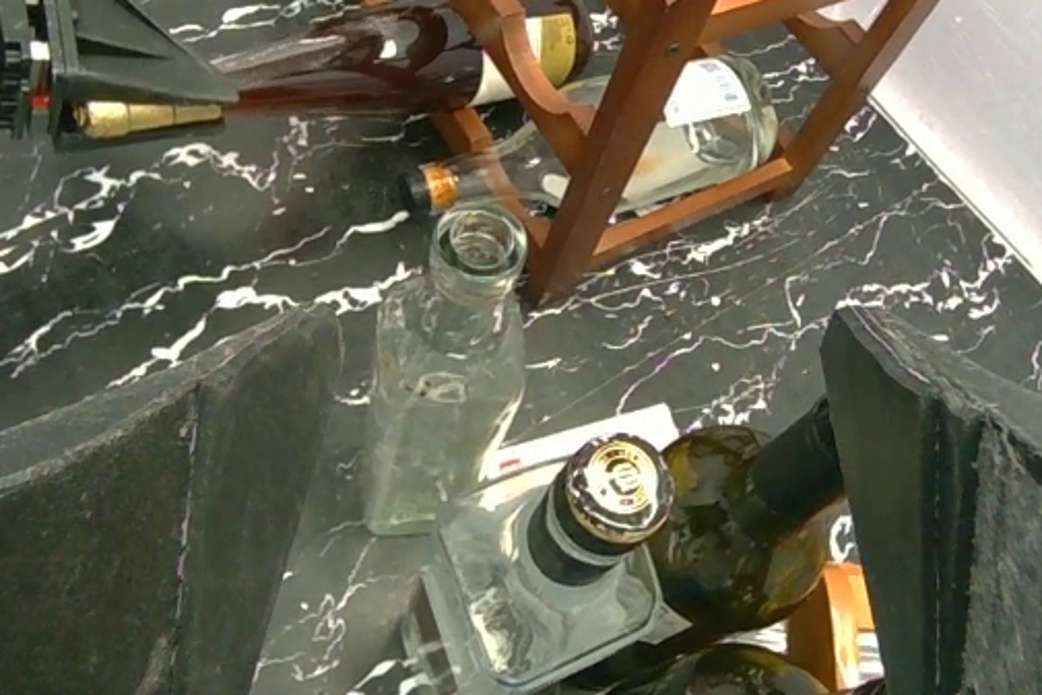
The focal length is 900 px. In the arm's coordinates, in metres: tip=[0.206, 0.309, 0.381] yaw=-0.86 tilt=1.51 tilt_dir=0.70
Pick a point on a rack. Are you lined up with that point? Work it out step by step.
Rack: at (681, 11)
Going straight down, the gripper lands at: (460, 593)
Gap right in the picture ~ 0.060 m
Gap up in the picture ~ 0.216 m
Picture right, in the arm's axes = (cos(yaw), sin(yaw)) = (cos(-0.86), sin(-0.86)) = (0.652, -0.758)
Picture up, in the arm's axes = (-sin(yaw), cos(yaw)) = (0.758, 0.652)
Move = gap right * picture right + gap up * picture up = 0.060 * (0.652, -0.758) + 0.216 * (0.758, 0.652) = (0.203, 0.095) m
Target = tip + move = (0.206, 0.309) + (0.203, 0.095) = (0.409, 0.404) m
Length of the move = sqrt(0.203**2 + 0.095**2) = 0.224 m
Lined up (within 0.02 m)? 0.224 >= 0.02, so no
